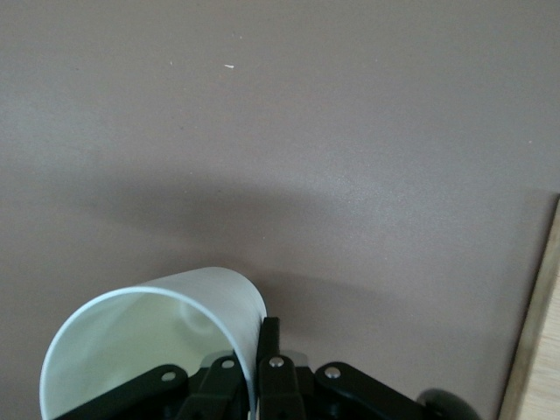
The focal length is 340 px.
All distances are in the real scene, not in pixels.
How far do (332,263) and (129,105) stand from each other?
0.558ft

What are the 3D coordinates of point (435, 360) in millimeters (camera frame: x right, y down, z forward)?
(99, 96, 216)

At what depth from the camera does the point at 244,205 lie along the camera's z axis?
221mm

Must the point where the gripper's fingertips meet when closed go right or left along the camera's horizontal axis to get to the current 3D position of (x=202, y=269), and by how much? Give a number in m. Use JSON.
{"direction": "left", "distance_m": 0.037}

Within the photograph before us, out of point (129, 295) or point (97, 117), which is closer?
point (129, 295)

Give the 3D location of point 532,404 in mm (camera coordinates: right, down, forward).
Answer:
(149, 115, 201)

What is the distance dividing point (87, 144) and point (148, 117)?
0.150 ft

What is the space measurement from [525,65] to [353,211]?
141mm

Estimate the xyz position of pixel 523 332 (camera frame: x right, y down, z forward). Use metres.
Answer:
(0.151, 0.076, 0.210)

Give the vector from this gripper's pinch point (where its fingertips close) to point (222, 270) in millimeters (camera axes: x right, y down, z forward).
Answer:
(-26, -23, 44)

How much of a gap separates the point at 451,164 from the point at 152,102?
19.7cm

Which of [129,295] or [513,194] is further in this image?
[513,194]

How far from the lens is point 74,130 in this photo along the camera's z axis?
0.739 feet

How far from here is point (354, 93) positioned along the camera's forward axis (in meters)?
0.216

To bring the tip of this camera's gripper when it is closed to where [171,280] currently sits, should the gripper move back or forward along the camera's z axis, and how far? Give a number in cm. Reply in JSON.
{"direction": "back", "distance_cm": 1.8}

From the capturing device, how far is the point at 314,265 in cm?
21.9

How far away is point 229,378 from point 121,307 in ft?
0.272

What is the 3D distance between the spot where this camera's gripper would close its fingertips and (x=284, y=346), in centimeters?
6.5

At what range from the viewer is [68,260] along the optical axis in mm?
227

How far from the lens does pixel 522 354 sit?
0.679 ft

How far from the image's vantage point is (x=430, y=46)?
0.698 feet

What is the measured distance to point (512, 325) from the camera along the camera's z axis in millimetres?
213

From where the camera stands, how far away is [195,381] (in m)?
0.114

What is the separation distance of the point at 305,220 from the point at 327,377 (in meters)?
0.122
